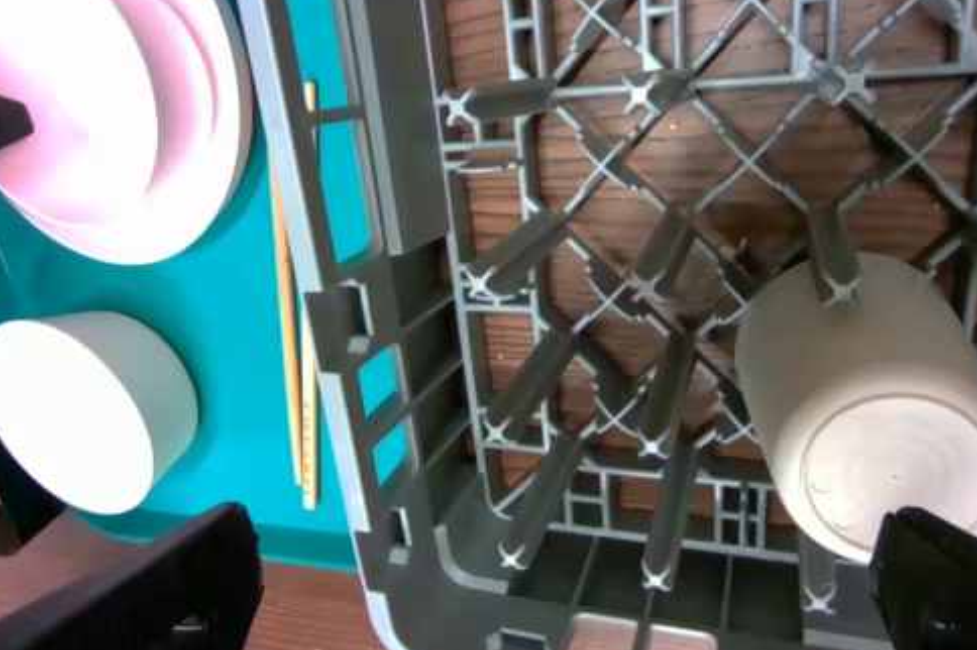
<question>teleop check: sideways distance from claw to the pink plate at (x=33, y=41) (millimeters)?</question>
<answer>242 millimeters to the left</answer>
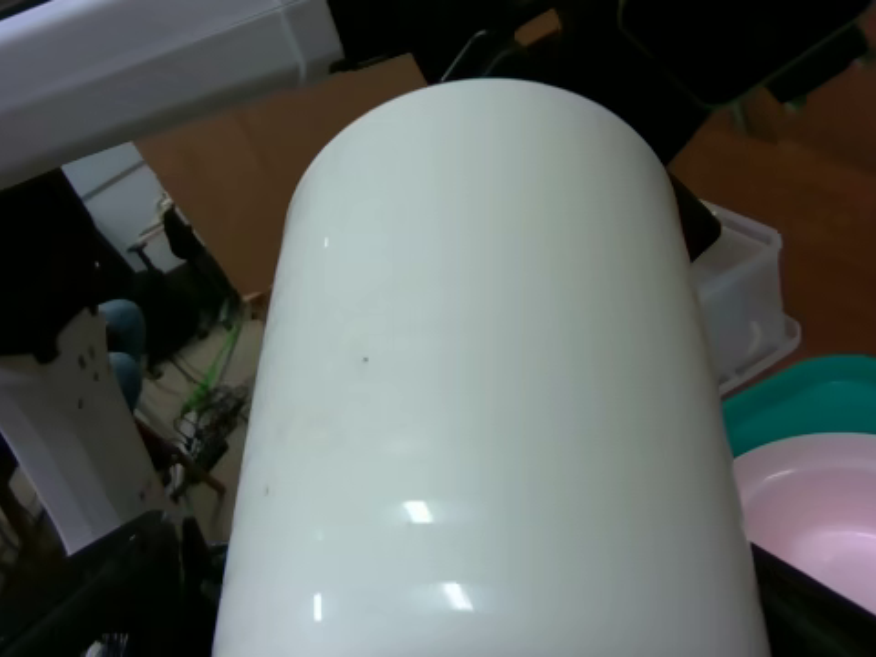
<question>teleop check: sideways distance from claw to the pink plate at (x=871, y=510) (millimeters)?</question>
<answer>276 millimeters to the right</answer>
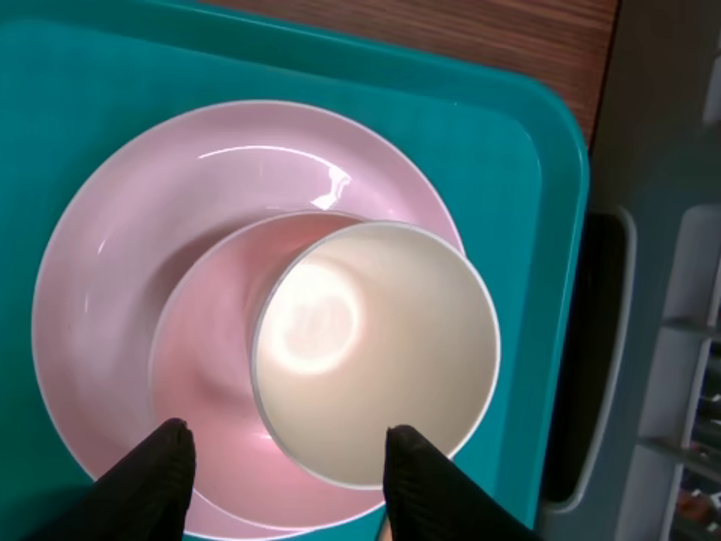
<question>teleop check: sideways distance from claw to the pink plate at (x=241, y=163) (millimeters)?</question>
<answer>21 millimeters to the left</answer>
